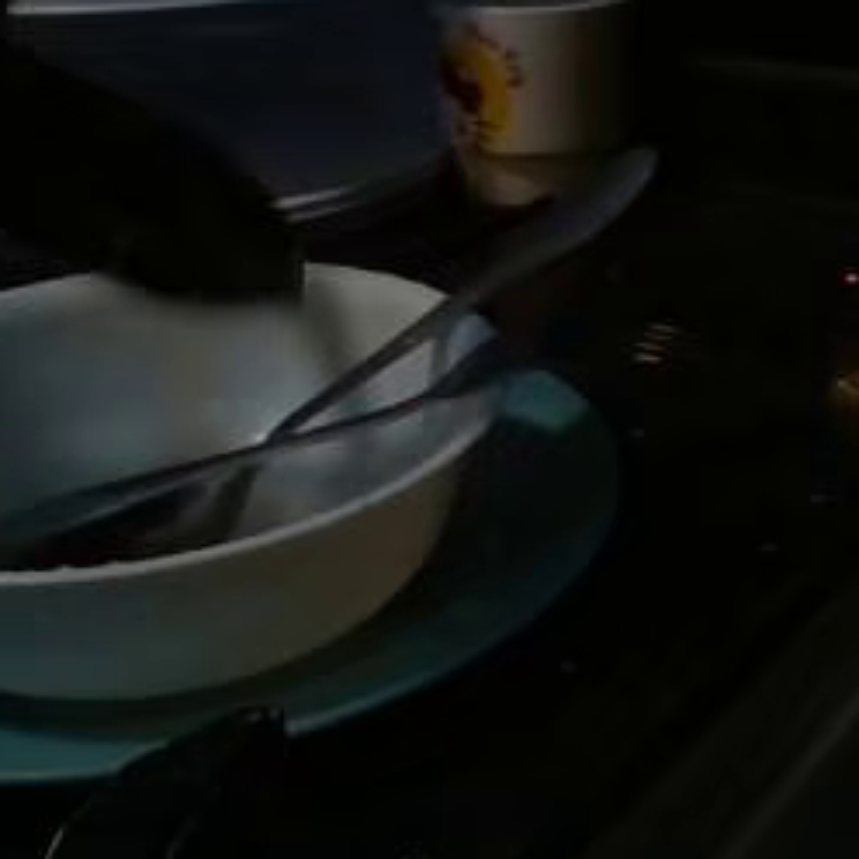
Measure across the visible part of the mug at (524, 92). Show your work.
Actual size ≈ 7.6 cm
Endpoints: (447, 98), (630, 85)
Size in the image = sqrt((630 - 447)^2 + (98 - 85)^2) = 183 px
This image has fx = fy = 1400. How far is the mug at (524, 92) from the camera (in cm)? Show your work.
Depth = focal length * actual size / size in the image = 1400 * 7.6 / 183 = 58.1 cm
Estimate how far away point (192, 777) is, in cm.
8.7
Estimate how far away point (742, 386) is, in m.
0.423
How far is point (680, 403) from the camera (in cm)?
41.1
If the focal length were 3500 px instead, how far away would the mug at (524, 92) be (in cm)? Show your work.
Depth = focal length * actual size / size in the image = 3500 * 7.6 / 183 = 145.4 cm
